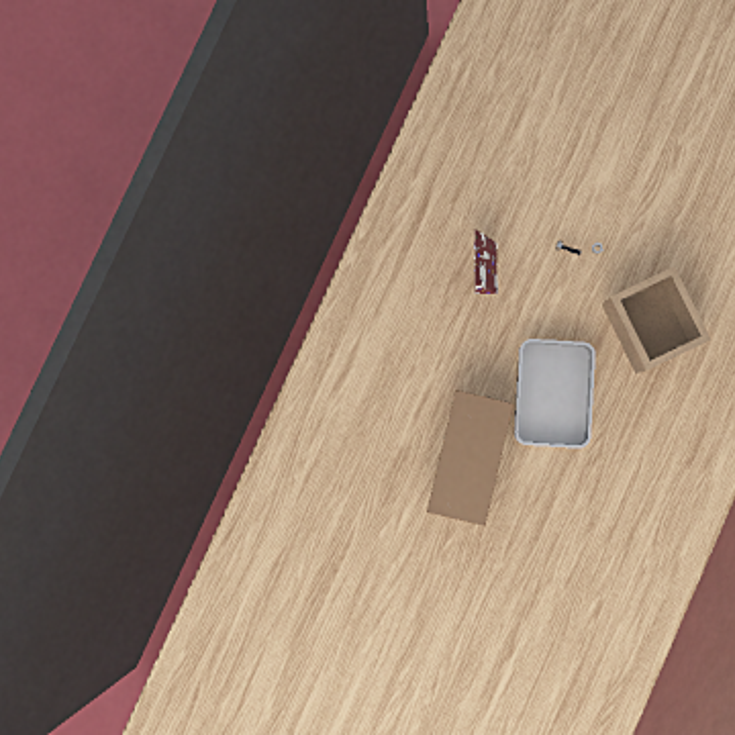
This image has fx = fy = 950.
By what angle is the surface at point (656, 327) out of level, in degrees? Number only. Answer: 0
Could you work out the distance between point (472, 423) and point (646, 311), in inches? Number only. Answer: 10.5
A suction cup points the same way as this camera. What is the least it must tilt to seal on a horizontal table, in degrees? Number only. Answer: 7
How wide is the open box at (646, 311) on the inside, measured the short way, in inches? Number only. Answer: 2.7
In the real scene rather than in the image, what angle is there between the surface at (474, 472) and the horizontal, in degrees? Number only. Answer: 0
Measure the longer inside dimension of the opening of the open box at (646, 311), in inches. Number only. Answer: 3.2
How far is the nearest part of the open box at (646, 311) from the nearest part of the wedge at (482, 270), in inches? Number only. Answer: 5.2
